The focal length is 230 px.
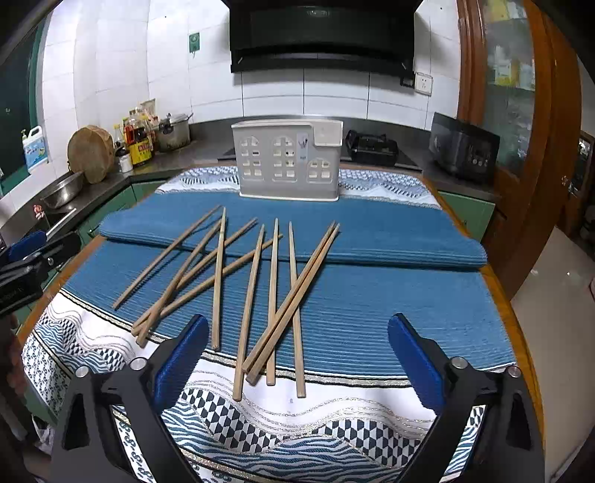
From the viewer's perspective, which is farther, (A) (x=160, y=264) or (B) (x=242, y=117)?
(B) (x=242, y=117)

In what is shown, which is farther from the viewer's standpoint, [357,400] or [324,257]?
[324,257]

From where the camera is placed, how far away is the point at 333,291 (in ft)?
0.833

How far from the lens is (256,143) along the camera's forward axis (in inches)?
14.29

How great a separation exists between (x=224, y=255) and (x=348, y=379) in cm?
21.9

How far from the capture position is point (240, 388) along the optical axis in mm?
164

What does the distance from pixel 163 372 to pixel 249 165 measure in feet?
1.272

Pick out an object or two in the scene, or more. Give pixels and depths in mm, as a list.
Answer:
- white plastic utensil holder [287, 159]: 371 mm
- black appliance [462, 152]: 620 mm
- blue ribbed cloth [372, 297]: 246 mm

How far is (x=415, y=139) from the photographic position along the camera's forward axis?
99.4 cm

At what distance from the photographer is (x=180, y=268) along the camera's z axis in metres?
0.262

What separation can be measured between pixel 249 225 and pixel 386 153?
73.8 centimetres

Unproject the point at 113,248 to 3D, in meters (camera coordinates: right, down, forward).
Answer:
(-0.338, -0.009, 0.324)

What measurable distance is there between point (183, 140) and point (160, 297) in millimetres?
1134

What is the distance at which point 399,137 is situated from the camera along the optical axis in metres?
1.005

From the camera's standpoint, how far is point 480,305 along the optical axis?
0.718ft

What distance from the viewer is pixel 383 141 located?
822 mm

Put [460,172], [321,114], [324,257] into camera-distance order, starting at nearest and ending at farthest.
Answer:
[324,257] < [460,172] < [321,114]

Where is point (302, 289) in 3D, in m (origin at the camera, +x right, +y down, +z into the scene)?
(0.006, 0.039, 0.240)
